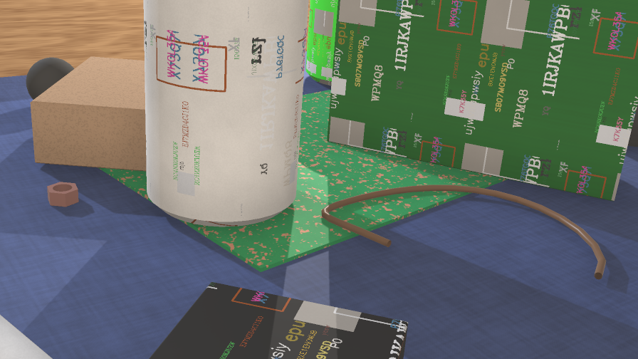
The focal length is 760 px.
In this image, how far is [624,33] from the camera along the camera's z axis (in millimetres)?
466

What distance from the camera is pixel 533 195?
0.509 m

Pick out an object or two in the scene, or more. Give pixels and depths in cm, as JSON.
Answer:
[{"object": "box", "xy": [93, 117], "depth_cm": 48.0}, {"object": "nut", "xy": [63, 194], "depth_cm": 43.8}]

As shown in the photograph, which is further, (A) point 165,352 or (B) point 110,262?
(B) point 110,262

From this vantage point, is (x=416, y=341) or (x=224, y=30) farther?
(x=224, y=30)

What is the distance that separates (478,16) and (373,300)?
0.733ft

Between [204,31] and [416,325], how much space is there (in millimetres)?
177

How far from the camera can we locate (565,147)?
50.3 cm

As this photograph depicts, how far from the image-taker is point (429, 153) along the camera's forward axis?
0.542m

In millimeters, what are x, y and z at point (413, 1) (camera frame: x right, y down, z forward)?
(64, -120, 511)

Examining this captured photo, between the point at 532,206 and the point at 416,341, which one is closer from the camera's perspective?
the point at 416,341

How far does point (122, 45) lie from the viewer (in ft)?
3.399

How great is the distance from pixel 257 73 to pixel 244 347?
0.531 ft

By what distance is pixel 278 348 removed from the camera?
0.281 meters

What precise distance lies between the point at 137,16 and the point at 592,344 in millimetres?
836

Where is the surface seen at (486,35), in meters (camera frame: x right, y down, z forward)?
(0.111, -0.095, 0.499)

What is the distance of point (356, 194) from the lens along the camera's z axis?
1.587 feet

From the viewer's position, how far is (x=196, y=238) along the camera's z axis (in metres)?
0.417
